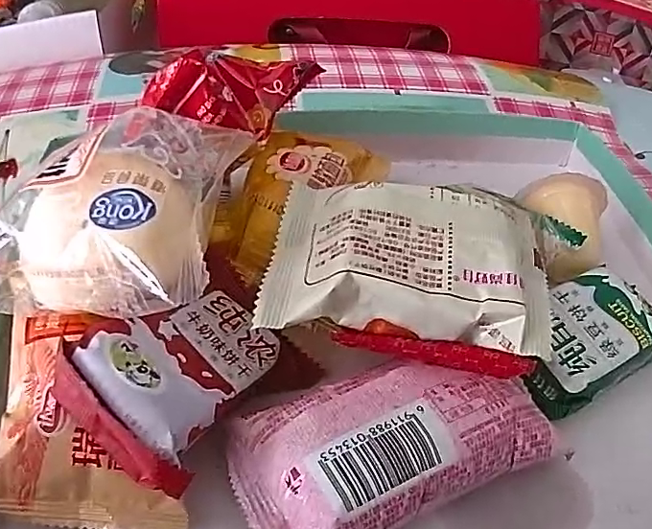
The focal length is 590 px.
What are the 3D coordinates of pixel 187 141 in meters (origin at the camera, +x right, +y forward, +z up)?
(-0.041, 0.173, 0.038)

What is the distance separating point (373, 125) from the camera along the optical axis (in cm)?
30.7

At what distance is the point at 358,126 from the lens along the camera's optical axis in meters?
0.30

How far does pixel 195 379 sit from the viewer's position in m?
0.16

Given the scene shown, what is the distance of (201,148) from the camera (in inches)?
7.00

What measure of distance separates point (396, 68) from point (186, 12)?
0.629 feet

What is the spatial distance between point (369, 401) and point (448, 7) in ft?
1.39

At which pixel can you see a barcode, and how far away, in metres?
(387, 469), 0.150 metres

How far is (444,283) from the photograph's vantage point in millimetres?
166

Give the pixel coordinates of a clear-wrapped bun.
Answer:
[119,239]

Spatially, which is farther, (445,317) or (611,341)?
(611,341)

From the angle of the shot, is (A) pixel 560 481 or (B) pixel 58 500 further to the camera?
(A) pixel 560 481

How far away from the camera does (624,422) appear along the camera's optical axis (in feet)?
0.68

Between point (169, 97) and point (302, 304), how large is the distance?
100 millimetres

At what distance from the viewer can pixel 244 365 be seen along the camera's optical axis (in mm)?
179

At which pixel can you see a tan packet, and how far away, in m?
(42, 449), 0.148 m

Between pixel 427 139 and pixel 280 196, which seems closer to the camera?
pixel 280 196

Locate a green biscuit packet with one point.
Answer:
(603, 334)

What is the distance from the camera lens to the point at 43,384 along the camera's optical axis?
6.45 inches

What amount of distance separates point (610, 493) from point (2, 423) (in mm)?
210

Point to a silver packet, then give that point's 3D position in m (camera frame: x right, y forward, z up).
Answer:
(416,267), at (0.026, 0.170, -0.001)

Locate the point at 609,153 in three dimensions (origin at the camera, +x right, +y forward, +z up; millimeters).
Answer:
(157, 300, 67)
